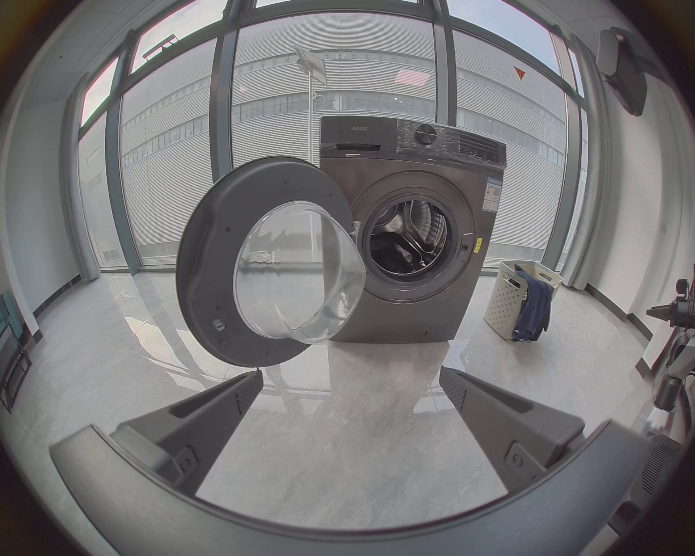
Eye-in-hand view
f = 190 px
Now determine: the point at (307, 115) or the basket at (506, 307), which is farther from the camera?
The point at (307, 115)

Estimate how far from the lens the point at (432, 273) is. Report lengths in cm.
64.1cm

